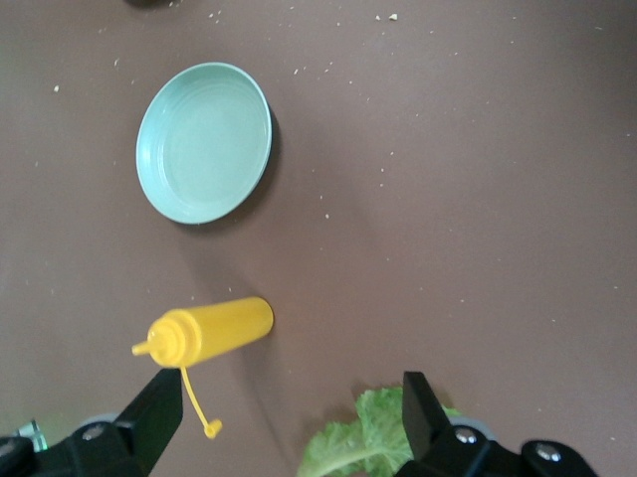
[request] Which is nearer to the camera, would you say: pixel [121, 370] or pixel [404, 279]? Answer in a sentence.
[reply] Looking at pixel [121, 370] and pixel [404, 279], the camera sits closer to pixel [404, 279].
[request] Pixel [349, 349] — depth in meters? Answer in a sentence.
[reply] The picture puts pixel [349, 349] at a depth of 0.406 m.
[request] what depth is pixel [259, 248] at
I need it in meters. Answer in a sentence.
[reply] The distance between the lens and pixel [259, 248] is 0.453 m.
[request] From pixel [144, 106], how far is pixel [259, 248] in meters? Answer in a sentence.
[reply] Taking depth into account, pixel [144, 106] and pixel [259, 248] are 0.278 m apart.
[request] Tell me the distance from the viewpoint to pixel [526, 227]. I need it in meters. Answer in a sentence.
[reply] The z-distance from the camera to pixel [526, 227] is 0.355 m.
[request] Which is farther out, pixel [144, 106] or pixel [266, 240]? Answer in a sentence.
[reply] Measured from the camera, the farther of pixel [144, 106] and pixel [266, 240] is pixel [144, 106].
